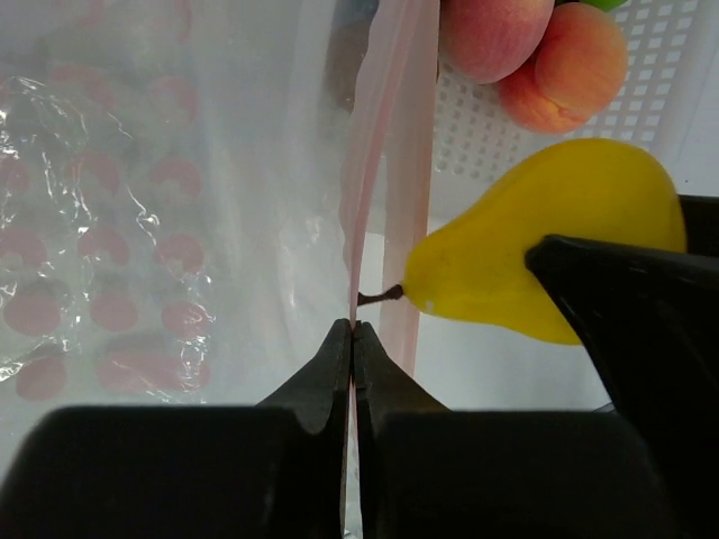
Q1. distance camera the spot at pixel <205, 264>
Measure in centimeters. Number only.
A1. 29.4

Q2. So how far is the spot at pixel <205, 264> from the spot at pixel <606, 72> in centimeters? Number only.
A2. 28.3

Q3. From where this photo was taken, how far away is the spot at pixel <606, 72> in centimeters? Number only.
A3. 26.7

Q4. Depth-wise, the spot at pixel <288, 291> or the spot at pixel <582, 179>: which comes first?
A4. spot at pixel <582, 179>

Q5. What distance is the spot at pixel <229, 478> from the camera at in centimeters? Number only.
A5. 3.0

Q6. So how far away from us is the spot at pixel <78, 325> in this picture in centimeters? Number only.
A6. 27.4

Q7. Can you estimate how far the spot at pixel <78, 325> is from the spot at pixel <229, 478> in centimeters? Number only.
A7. 29.8

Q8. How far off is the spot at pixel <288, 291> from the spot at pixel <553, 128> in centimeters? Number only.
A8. 21.9

